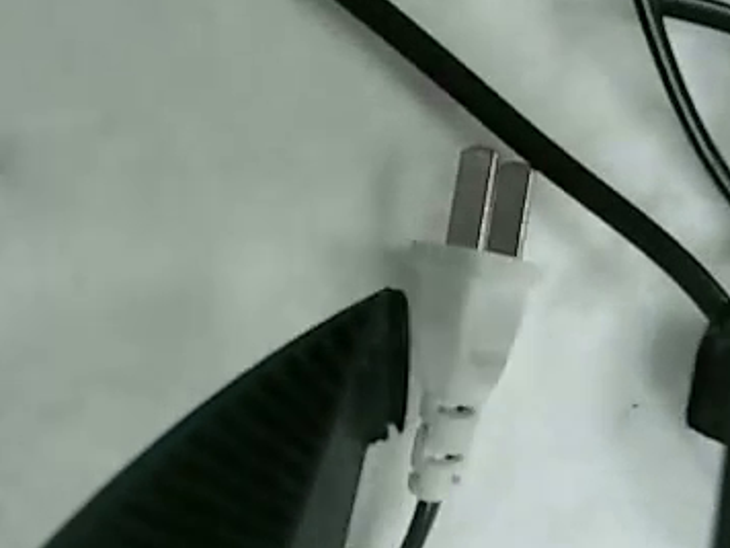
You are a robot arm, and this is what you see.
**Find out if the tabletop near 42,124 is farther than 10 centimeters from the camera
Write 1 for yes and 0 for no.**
1

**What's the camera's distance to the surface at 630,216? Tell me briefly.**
Looks like 15.0 centimeters.

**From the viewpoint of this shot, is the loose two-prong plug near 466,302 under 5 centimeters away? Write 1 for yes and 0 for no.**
0

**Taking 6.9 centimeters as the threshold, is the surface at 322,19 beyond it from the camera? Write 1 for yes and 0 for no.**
1

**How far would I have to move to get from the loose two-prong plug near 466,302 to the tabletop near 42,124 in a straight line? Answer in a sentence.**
They're about 7.2 centimeters apart.

